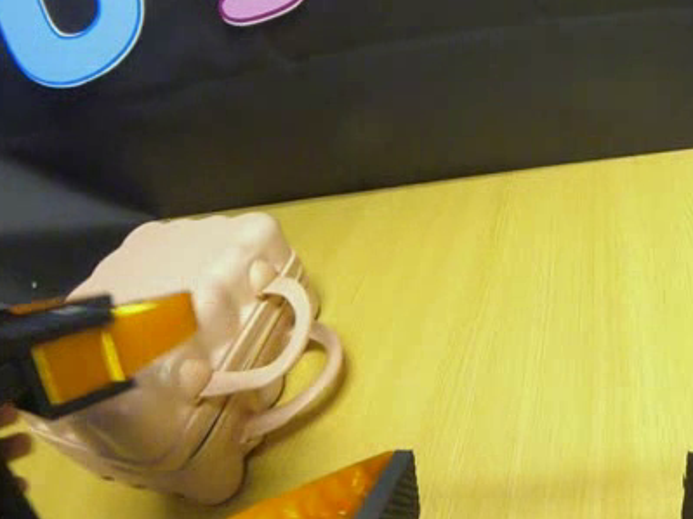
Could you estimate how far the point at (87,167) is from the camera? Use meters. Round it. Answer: About 0.92 m.
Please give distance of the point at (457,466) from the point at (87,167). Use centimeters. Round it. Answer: About 84 cm.
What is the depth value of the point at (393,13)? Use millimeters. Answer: About 586 mm.
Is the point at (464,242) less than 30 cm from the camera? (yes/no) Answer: No.
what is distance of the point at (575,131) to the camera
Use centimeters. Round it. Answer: About 64 cm.
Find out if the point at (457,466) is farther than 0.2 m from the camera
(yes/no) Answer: Yes.
